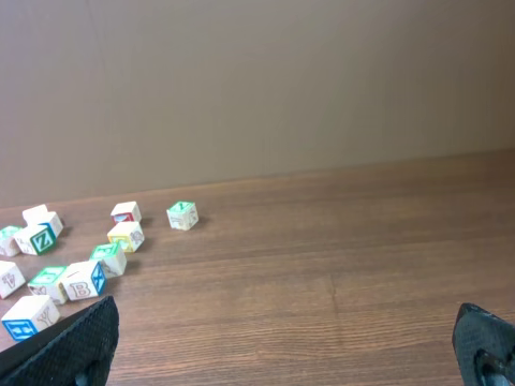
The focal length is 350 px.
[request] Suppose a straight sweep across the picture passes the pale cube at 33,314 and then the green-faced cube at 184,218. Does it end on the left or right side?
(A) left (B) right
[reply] B
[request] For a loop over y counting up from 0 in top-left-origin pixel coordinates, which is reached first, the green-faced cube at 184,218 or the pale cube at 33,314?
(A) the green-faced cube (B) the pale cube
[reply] A
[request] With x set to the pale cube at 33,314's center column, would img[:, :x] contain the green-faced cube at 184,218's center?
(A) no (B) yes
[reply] A
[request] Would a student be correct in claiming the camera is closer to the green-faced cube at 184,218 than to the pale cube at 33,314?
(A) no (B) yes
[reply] A
